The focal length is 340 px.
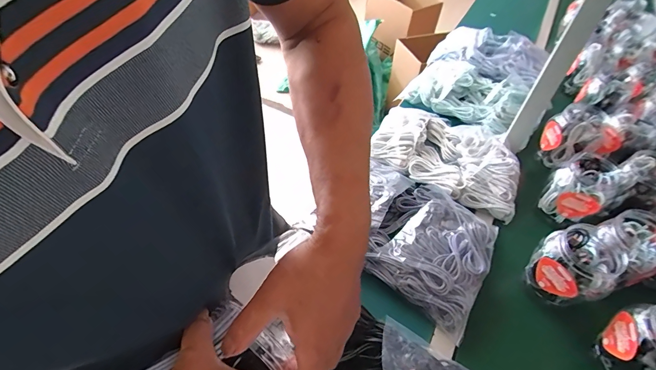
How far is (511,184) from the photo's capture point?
0.74 meters

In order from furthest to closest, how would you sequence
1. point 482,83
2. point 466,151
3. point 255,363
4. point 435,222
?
point 482,83 > point 466,151 > point 435,222 > point 255,363

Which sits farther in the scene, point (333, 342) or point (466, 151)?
point (466, 151)

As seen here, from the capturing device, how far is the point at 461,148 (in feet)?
2.73

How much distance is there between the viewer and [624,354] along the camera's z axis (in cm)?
49.8

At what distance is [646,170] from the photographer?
66.9cm

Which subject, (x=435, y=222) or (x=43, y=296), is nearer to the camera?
(x=43, y=296)

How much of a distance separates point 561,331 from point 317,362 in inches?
21.51

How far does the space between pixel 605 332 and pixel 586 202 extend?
0.24 metres

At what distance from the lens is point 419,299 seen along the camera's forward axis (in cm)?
59.1

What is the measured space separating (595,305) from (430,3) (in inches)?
79.26

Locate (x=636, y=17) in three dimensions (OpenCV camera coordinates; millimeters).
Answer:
(986, -534, 1082)

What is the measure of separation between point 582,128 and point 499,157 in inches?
7.27

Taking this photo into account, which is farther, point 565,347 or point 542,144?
point 542,144

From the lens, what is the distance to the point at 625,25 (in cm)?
113.2

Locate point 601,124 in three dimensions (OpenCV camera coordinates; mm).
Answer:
(630, -140, 781)

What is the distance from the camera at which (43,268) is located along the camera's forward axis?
8.99 inches

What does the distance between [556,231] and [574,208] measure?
0.13 metres

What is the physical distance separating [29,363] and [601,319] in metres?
0.77

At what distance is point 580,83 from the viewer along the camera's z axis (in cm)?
101.3

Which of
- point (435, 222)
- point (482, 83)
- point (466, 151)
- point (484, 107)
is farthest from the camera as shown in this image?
point (482, 83)

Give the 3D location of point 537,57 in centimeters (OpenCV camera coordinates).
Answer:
(67.0, -40.6, 108.1)

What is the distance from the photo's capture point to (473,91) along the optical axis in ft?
3.36
